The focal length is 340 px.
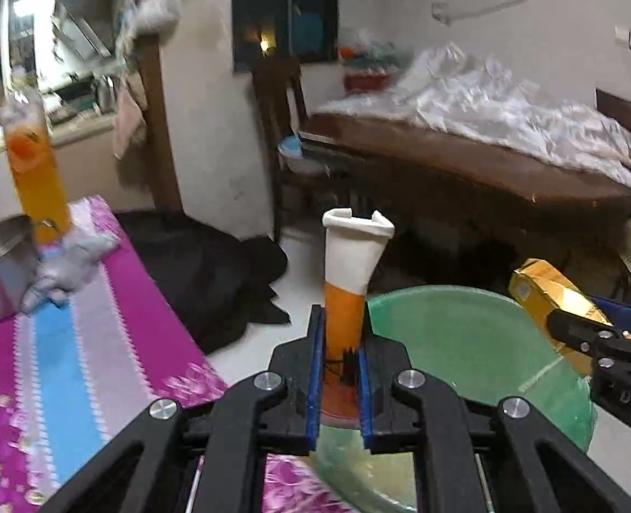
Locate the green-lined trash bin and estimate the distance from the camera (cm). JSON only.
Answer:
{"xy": [476, 339], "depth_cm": 33.8}

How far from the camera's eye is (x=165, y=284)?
1.181 m

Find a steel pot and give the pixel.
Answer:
[0,273]

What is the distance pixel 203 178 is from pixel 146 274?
1.224 metres

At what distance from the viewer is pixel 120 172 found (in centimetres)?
141.7

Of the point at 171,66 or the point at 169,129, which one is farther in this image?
the point at 169,129

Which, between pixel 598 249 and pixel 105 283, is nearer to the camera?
pixel 105 283

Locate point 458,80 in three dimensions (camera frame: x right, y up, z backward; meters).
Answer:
(0.625, 0.773, -1.245)

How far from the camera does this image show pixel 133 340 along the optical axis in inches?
11.58

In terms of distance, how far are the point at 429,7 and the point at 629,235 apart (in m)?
1.566

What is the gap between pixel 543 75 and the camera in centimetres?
117.0

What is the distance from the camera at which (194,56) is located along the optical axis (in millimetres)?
1200

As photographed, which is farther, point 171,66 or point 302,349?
point 171,66

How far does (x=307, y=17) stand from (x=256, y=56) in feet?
1.562

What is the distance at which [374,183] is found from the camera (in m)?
0.743

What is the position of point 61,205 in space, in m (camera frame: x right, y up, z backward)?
(-0.445, 0.078, -0.460)

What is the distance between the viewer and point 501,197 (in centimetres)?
52.1

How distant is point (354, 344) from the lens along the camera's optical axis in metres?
0.101

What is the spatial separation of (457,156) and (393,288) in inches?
33.18
